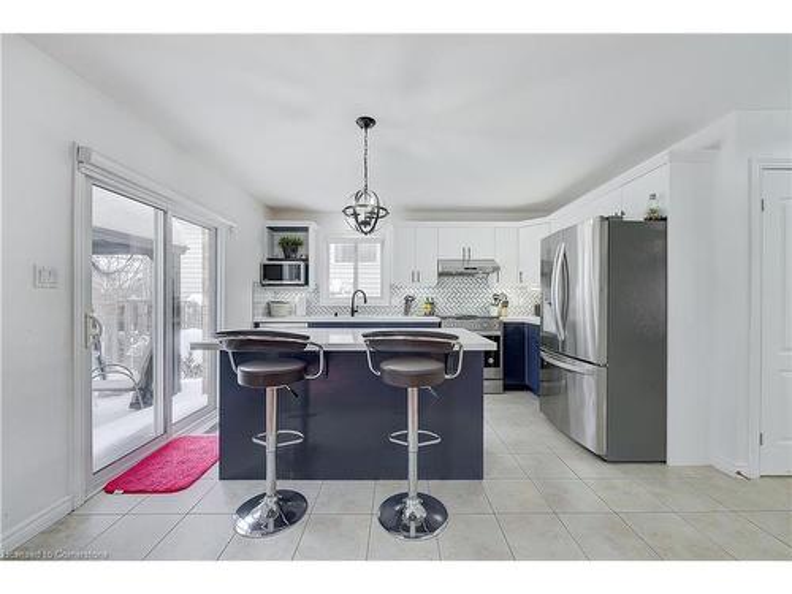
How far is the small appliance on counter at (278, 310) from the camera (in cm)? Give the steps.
Opposite edges: (266, 308), (293, 308)
True size ~ 37.4 cm
Apparent size = 293 - 266 = 27 px
Focal length ~ 370 px
Depth = focal length * true size / apparent size = 370 * 37.4 / 27 = 512.5 cm
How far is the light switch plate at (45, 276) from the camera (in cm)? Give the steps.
Opposite edges: (32, 276), (57, 276)
True size ~ 12.8 cm
Apparent size = 57 - 32 = 25 px
Depth = focal length * true size / apparent size = 370 * 12.8 / 25 = 189.4 cm
